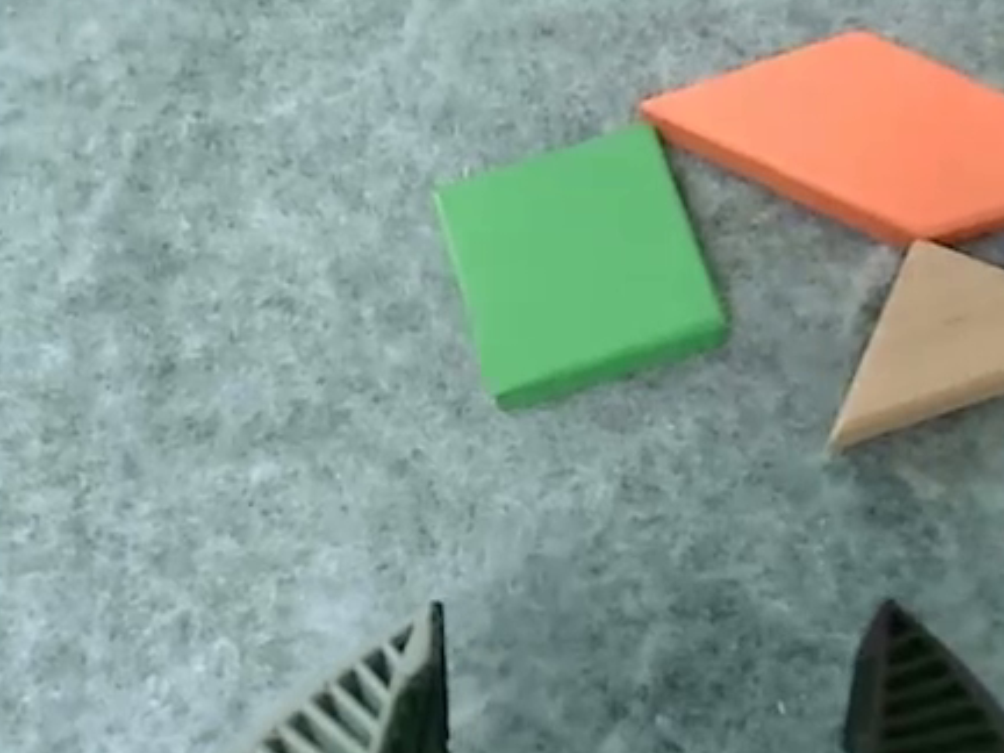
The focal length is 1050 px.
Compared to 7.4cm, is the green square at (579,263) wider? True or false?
false
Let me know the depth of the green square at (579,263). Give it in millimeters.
The green square at (579,263) sits about 143mm away.
